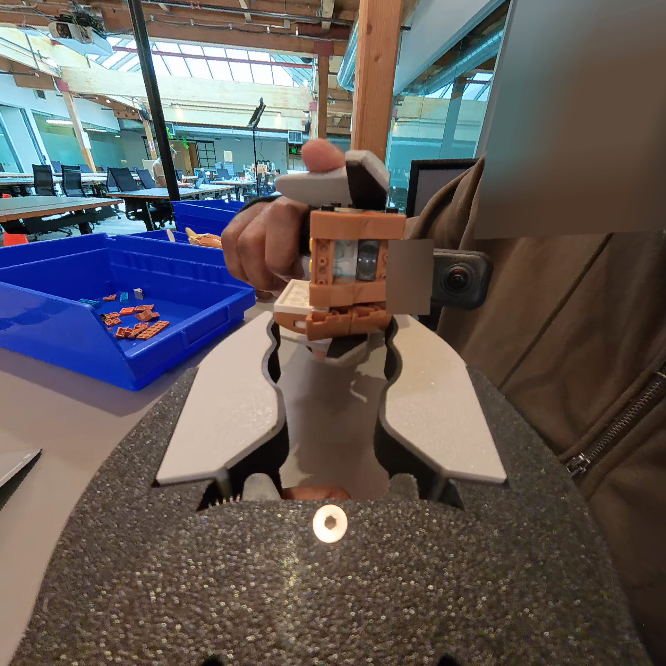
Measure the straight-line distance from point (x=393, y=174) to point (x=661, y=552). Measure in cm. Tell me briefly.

The distance separating point (x=393, y=174) and point (x=661, y=552) is roughly 564 centimetres.

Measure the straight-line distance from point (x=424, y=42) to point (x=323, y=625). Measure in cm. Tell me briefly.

The distance separating point (x=424, y=42) and point (x=323, y=625) is roughly 529 centimetres.

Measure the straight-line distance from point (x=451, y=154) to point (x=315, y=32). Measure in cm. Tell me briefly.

The distance separating point (x=451, y=154) and point (x=315, y=32) is roughly 311 centimetres.

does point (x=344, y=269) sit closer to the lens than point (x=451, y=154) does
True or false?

true

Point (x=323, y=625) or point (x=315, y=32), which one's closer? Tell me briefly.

Comparing point (x=315, y=32) and point (x=323, y=625), the smaller distance from the camera belongs to point (x=323, y=625).

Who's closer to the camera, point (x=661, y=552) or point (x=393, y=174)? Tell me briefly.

Measured from the camera, the closer of point (x=661, y=552) and point (x=393, y=174) is point (x=661, y=552).

